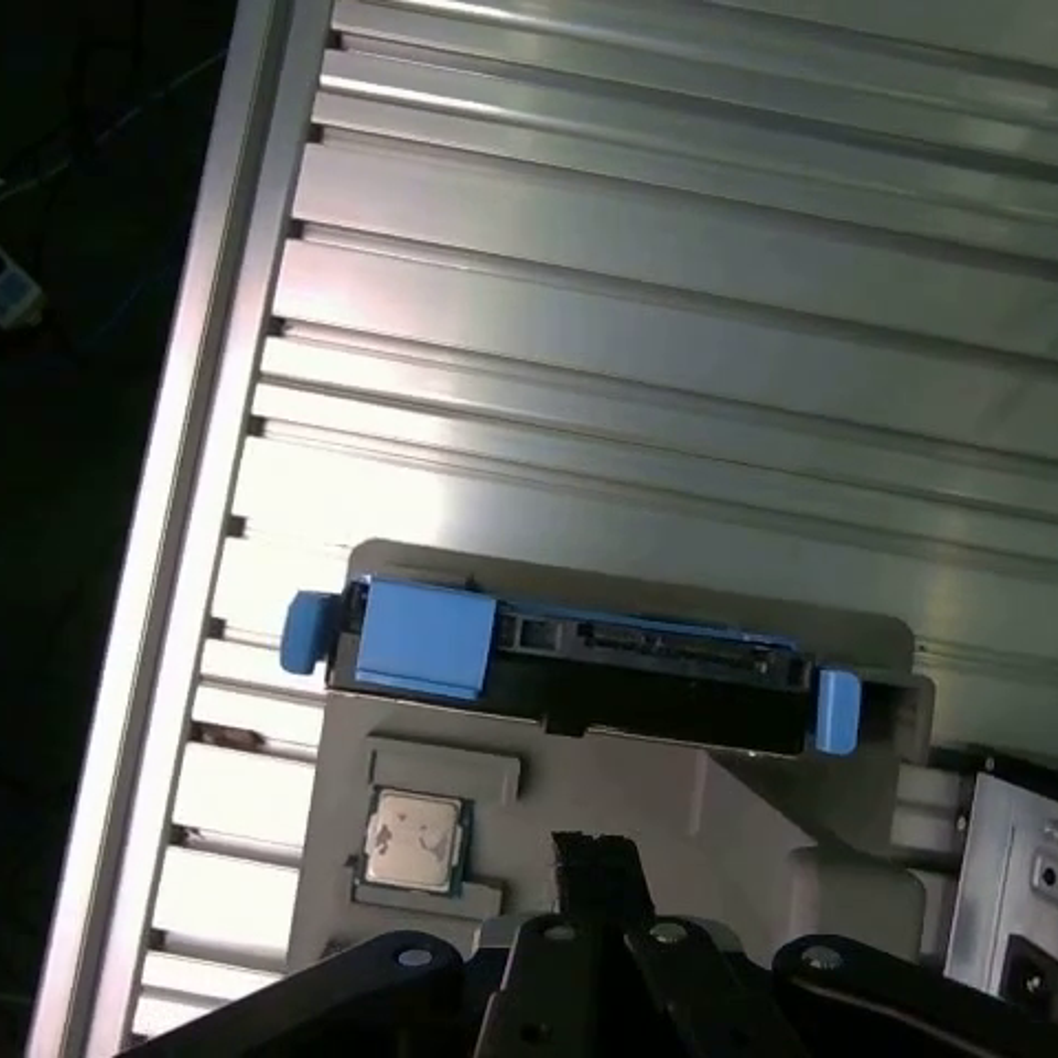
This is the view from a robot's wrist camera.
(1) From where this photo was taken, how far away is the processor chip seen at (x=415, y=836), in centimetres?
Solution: 31.4cm.
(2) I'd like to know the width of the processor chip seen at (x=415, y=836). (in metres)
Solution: 0.036m.
